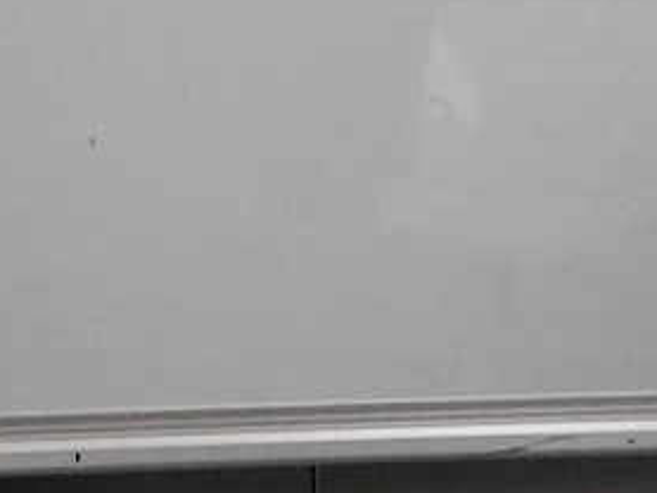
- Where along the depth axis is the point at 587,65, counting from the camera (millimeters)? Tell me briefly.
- From the viewpoint of this photo, the point at 587,65 is 302 millimeters away.
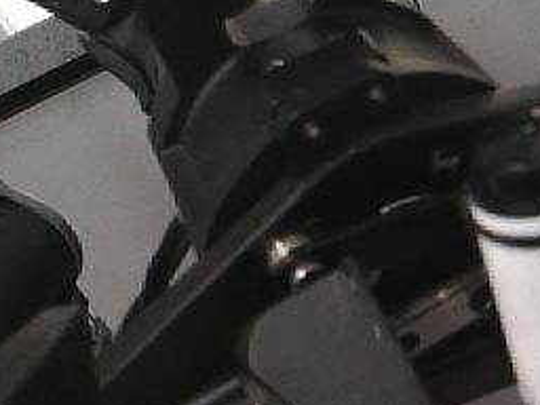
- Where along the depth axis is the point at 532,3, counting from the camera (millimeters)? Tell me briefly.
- From the viewpoint of this photo, the point at 532,3 is 817 millimeters away.
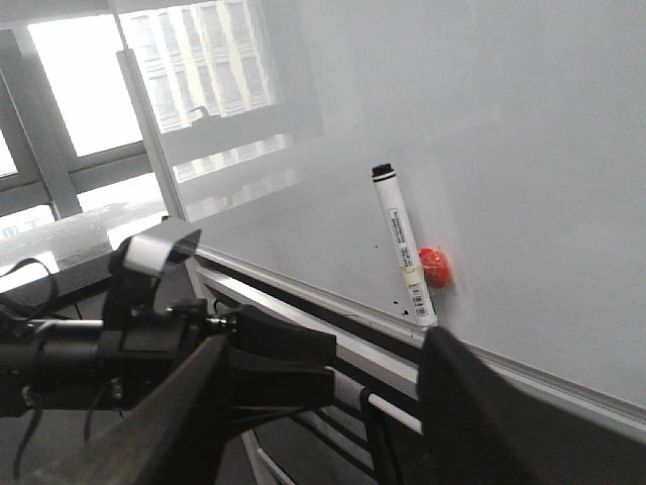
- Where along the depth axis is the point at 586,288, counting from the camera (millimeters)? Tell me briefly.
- From the viewpoint of this photo, the point at 586,288 is 249 millimeters away.
